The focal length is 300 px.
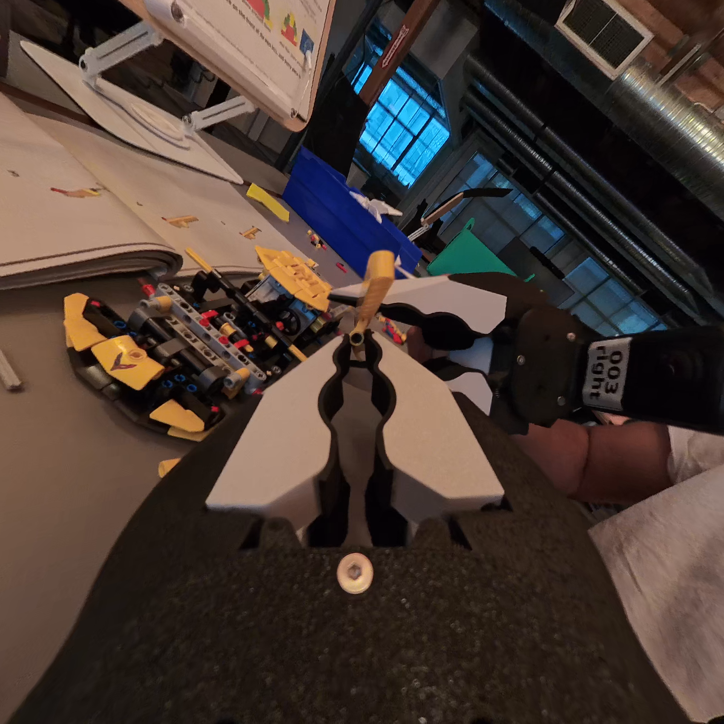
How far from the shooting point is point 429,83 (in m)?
4.871

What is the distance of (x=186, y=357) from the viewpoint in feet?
0.539

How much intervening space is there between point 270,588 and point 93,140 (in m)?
0.421

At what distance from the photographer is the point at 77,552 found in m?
0.109

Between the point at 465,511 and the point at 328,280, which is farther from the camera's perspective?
the point at 328,280

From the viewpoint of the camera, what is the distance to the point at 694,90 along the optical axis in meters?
2.835

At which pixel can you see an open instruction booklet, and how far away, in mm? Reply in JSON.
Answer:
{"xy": [78, 235], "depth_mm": 179}

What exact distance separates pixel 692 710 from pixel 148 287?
1.380 feet

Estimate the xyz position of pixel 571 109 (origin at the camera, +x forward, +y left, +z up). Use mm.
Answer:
(3932, -2706, 3268)

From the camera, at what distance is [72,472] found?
123mm

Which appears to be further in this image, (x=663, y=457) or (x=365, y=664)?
(x=663, y=457)

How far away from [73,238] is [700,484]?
49.9 centimetres

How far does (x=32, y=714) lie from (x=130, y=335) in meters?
0.151

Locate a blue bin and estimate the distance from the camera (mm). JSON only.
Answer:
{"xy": [341, 219], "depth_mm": 593}

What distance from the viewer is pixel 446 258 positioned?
148.5 cm

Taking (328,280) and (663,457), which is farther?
(328,280)

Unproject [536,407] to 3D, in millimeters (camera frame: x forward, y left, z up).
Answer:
(184, -106, -28)

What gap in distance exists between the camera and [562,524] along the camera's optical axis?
0.061 meters

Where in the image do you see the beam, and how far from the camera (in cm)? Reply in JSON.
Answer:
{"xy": [376, 290], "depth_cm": 11.7}

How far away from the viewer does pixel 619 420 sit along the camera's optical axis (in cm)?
211.9
